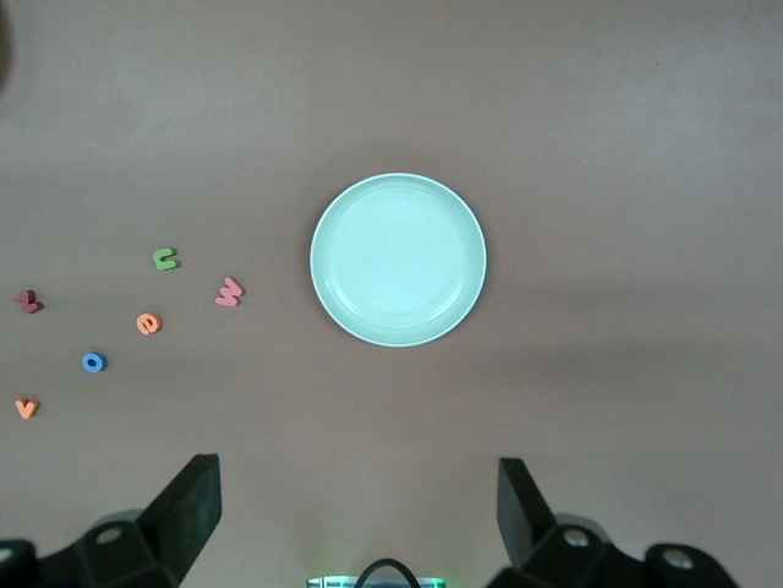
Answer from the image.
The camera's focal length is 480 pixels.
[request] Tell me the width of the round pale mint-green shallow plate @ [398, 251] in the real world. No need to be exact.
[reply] 20 cm
